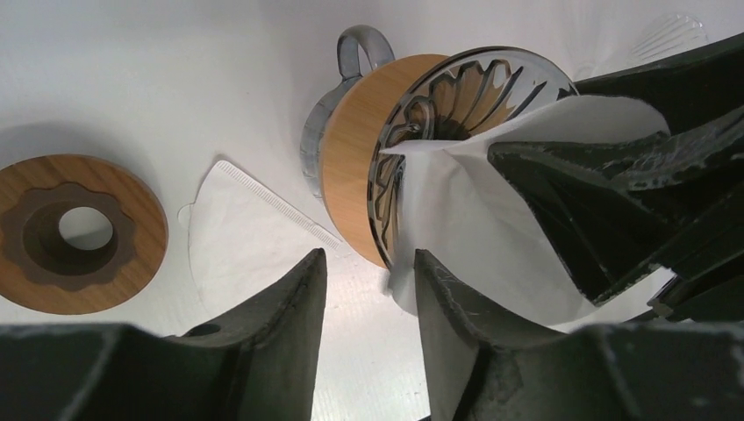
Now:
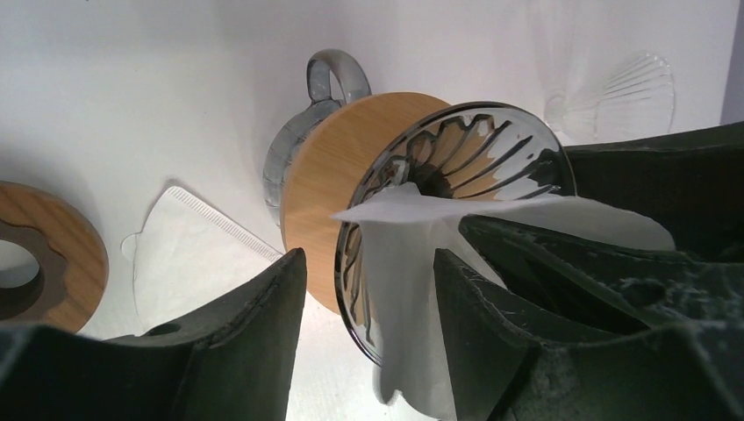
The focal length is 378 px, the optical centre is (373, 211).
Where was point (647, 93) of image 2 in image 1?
hidden
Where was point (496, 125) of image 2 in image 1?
[512, 71]
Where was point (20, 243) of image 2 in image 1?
[98, 208]
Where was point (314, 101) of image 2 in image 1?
[345, 78]
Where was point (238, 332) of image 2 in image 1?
on the gripper
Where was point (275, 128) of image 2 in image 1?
[310, 106]
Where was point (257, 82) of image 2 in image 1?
[293, 63]
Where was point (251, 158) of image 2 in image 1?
[289, 134]
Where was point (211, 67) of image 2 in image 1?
[252, 51]
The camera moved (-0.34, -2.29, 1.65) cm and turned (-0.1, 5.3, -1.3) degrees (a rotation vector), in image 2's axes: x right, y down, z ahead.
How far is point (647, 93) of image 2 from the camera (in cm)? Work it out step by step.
Same point in image 1: hidden, so can't triangulate
Estimated depth ~ 39.6 cm
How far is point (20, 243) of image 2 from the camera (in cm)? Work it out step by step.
Same point in image 1: (98, 208)
Lens distortion: small
Corrected for the turn = (98, 208) rotated by (0.1, -5.3, 1.3) degrees = (41, 200)
Shift in y = 200 - 243 = -43 px
Pixels from centre = 200 - 211 = -11 px
Depth = (focal length * move down - pixels from centre * move ahead) / shift = (378 * (-2.29) - (-11) * 1.65) / (-43) = (-865.62 - (-18.15)) / (-43) = -847.47 / (-43) = 19.7 cm
